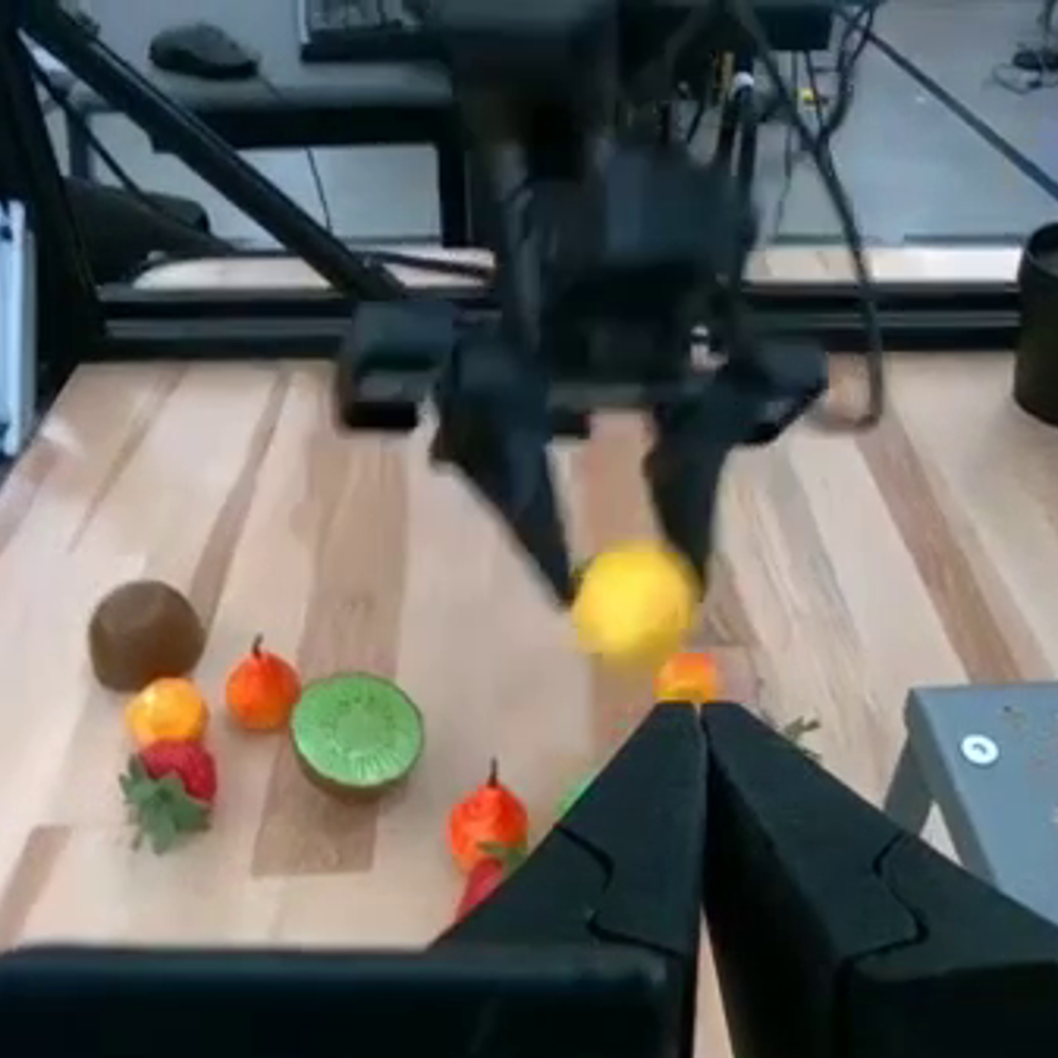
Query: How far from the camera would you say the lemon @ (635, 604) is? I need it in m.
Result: 0.326
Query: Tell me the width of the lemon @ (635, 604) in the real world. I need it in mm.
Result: 39
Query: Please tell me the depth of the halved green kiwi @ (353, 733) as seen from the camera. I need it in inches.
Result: 15.5
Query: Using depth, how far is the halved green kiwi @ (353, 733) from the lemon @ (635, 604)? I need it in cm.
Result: 13.8
